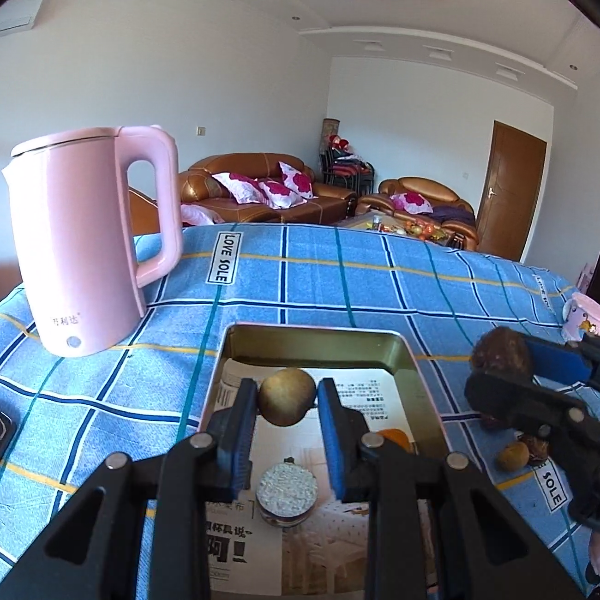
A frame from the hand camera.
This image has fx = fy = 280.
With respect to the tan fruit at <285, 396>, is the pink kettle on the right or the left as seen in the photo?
Left.
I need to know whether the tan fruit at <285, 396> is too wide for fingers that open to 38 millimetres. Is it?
No.
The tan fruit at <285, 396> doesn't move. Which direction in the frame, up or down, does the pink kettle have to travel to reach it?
Down.
